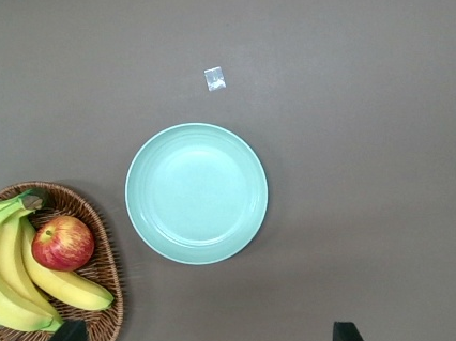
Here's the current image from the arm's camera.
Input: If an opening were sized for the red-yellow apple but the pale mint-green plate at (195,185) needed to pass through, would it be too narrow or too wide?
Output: too narrow
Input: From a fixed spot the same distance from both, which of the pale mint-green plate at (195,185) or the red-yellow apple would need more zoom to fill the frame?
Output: the red-yellow apple
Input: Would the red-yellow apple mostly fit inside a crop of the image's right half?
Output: no
